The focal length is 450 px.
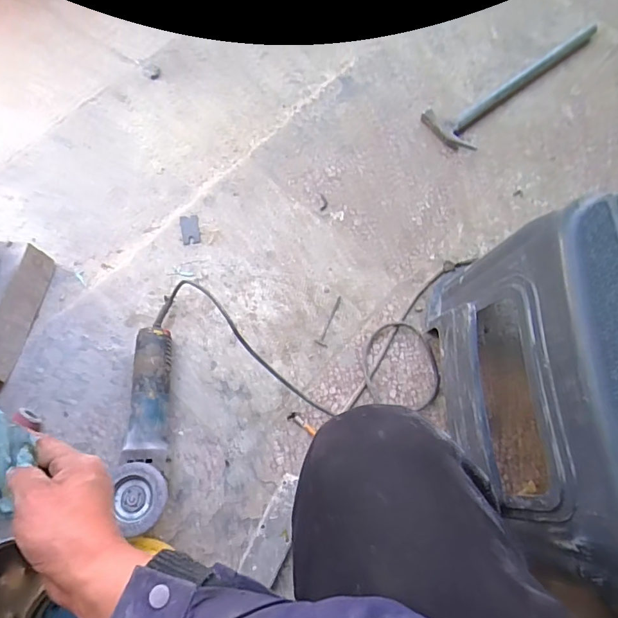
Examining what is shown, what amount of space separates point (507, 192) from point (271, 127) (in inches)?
18.93

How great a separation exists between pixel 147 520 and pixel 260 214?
0.525 metres

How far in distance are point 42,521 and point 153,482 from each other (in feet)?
0.837

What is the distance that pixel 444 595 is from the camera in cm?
30.8

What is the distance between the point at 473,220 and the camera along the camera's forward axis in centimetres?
85.0

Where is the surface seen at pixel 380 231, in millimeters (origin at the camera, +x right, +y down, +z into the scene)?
(133, -144, 831)

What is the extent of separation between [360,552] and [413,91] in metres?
0.882

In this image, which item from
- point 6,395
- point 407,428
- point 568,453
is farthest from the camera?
point 6,395

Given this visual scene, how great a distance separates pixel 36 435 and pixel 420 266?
0.638 m

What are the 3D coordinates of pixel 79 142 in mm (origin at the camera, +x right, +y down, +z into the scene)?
(-447, -323, 868)

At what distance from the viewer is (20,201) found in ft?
2.715

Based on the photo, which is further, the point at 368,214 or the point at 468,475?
the point at 368,214

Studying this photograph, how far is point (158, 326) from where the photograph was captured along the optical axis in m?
0.726

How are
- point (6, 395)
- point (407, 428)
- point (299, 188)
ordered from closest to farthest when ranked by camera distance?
1. point (407, 428)
2. point (6, 395)
3. point (299, 188)

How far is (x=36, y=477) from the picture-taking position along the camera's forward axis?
1.207 feet

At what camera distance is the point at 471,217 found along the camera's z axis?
85.3 cm

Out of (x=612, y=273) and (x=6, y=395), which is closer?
(x=612, y=273)

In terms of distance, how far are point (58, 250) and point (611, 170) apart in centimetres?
107.9

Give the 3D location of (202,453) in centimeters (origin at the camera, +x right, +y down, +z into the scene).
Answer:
(-16.5, 22.5, 69.7)

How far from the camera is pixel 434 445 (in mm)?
373

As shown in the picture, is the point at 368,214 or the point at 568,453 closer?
the point at 568,453

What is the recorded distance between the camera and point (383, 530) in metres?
0.328

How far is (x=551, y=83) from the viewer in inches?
37.70
